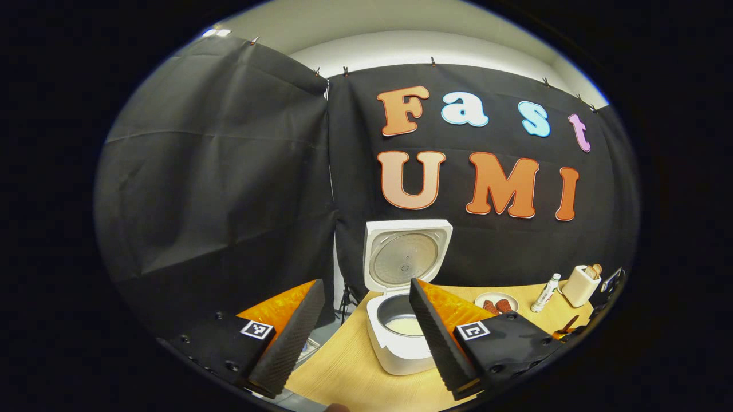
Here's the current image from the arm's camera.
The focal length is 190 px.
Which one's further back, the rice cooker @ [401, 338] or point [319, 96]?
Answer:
point [319, 96]
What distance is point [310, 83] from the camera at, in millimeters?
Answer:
~767 millimeters
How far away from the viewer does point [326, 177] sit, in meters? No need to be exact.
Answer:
~0.97 meters
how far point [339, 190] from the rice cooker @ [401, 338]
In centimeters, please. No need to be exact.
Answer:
~85 centimeters
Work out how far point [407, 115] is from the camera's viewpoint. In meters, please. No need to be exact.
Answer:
~0.79 meters
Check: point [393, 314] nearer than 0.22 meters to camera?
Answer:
no
